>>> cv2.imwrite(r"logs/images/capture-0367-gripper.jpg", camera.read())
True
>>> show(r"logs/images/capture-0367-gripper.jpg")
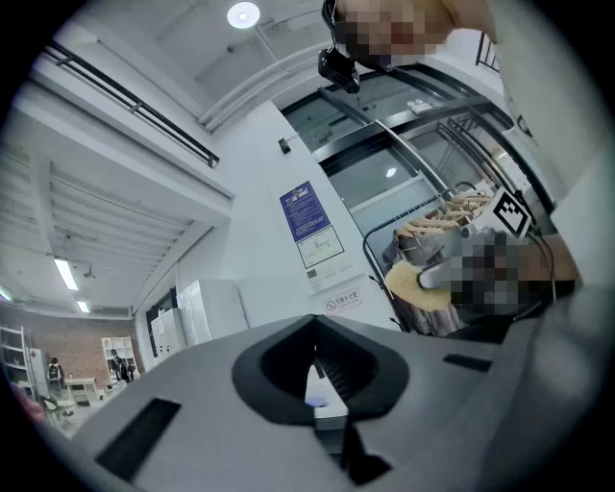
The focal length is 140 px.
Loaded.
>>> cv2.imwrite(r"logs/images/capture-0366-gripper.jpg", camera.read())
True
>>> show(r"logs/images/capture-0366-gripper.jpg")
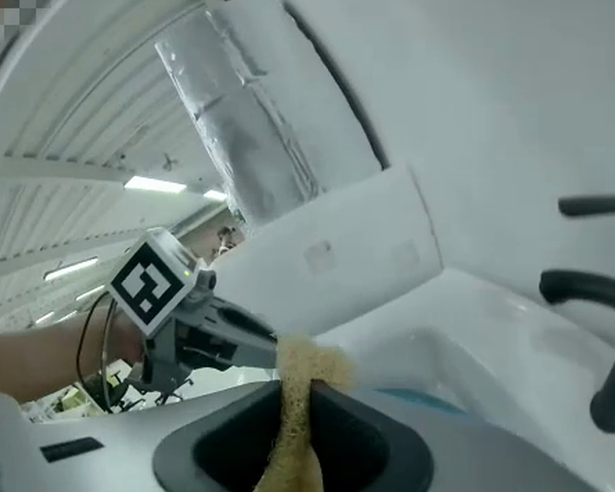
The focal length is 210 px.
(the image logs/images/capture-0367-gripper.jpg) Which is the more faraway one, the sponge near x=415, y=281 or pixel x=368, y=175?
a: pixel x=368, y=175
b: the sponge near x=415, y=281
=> a
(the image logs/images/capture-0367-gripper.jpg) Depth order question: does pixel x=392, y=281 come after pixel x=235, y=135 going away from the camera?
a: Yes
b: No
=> b
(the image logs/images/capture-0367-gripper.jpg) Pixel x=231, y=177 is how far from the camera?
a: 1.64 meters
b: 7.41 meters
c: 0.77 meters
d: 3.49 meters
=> a
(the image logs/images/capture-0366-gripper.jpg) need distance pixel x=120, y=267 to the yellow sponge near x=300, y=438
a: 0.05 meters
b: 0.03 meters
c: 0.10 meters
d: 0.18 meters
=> d
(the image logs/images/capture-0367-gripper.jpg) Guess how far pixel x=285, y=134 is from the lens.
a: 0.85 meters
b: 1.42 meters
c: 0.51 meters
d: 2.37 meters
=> b
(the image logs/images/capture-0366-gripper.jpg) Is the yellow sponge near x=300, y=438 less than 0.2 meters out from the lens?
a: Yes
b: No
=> a
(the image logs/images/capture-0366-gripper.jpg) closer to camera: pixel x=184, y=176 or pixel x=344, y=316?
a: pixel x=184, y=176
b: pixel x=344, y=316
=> b
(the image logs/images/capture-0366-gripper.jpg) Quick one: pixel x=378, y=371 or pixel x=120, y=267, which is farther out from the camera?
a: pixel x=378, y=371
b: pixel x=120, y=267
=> a
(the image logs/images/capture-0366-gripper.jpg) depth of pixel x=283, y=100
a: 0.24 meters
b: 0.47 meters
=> b
